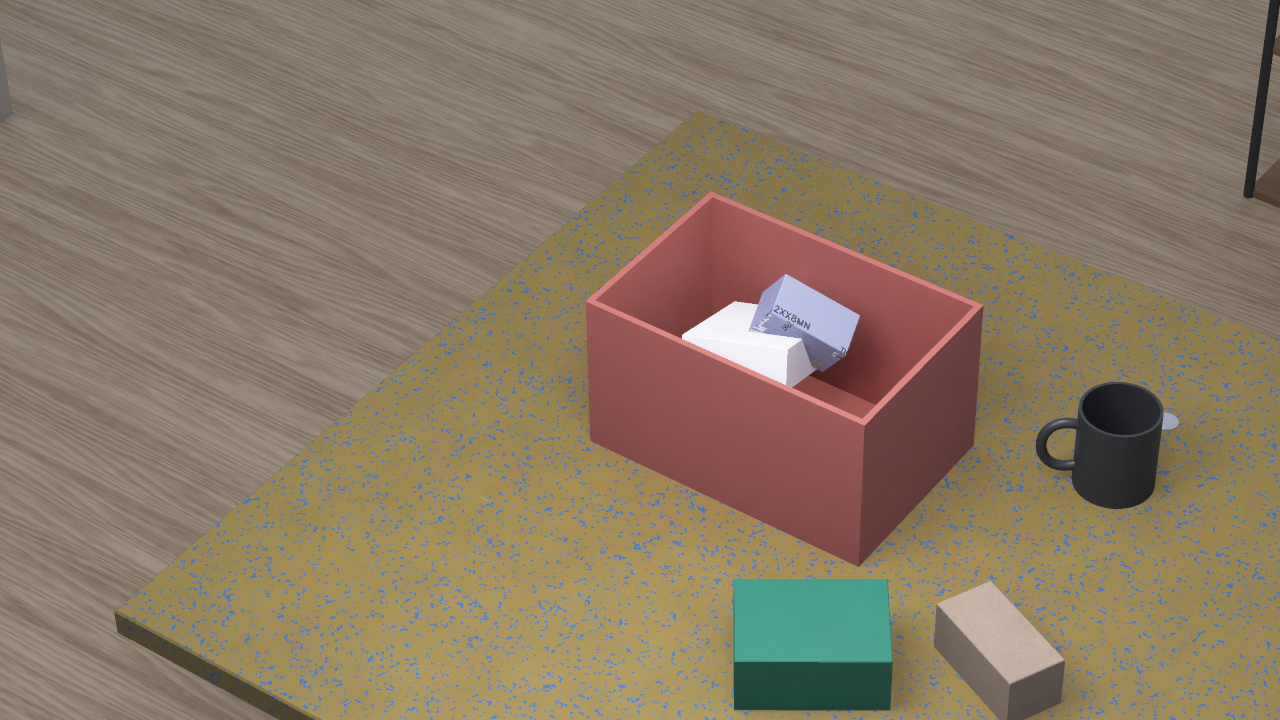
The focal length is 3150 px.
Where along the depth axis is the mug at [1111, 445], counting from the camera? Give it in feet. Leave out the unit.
9.3

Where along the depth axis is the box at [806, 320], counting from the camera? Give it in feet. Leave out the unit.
9.4

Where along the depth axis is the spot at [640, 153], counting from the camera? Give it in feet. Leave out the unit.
14.5

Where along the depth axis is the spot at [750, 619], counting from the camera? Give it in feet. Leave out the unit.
8.9

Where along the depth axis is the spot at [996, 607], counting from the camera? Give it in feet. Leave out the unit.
8.9

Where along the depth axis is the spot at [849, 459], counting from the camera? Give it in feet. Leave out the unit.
9.1

